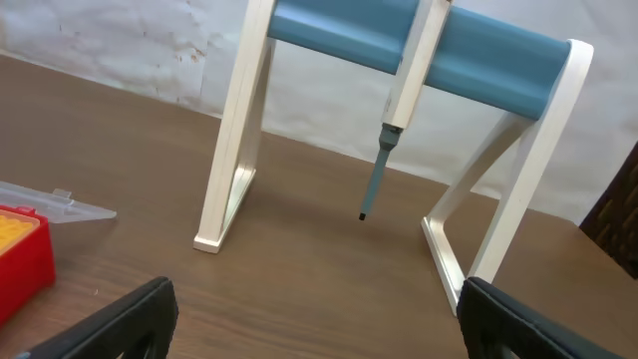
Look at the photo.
* **point (130, 342) depth value (centimetres):** 7
* **point (50, 335) depth value (centimetres):** 23
* **point (493, 66) depth value (centimetres):** 29
* **point (497, 33) depth value (centimetres):** 28
* **point (559, 289) depth value (centimetres):** 44
